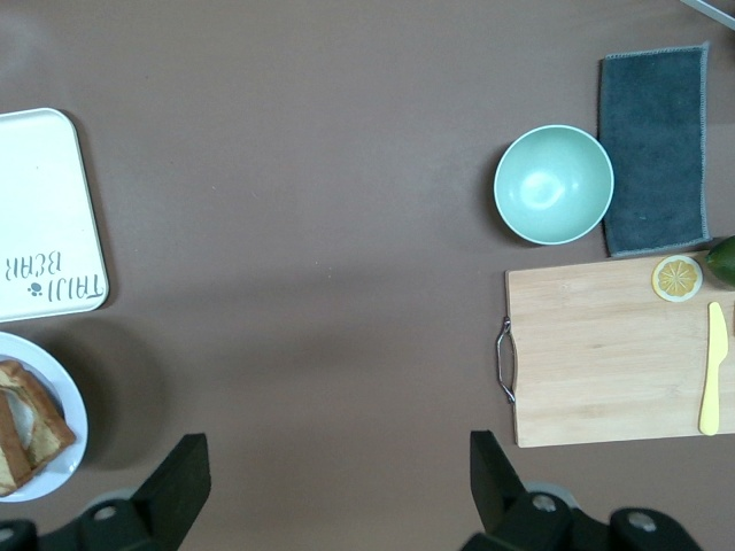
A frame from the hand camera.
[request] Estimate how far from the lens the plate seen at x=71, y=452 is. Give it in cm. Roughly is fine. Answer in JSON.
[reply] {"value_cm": 57}
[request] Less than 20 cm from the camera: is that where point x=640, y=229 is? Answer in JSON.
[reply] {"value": false}
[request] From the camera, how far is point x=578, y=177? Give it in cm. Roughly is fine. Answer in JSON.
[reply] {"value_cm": 53}
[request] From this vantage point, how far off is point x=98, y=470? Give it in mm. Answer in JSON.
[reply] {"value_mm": 633}
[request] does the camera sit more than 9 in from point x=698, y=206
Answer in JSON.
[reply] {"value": true}
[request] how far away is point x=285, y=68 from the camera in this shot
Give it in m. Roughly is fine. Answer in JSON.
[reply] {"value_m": 0.55}
